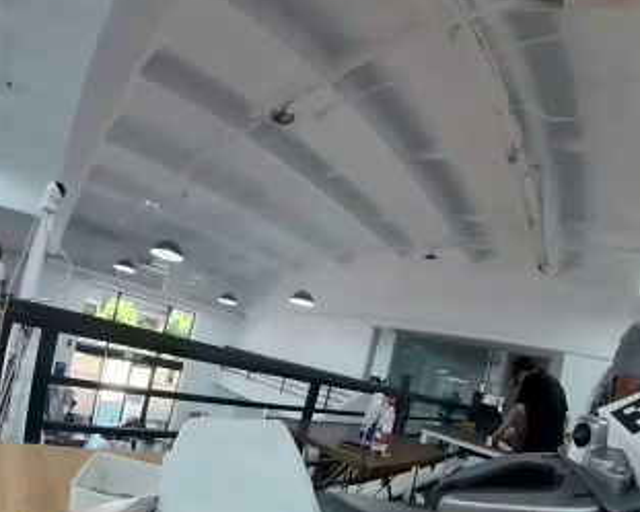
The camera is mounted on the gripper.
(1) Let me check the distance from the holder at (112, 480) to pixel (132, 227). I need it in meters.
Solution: 6.98 meters
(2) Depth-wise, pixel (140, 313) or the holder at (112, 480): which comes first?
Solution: The holder at (112, 480)
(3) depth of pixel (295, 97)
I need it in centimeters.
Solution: 258 centimeters
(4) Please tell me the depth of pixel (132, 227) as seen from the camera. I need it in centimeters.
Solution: 614 centimeters
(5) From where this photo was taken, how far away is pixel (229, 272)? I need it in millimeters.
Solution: 6718 millimeters
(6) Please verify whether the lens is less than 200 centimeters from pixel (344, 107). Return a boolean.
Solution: False
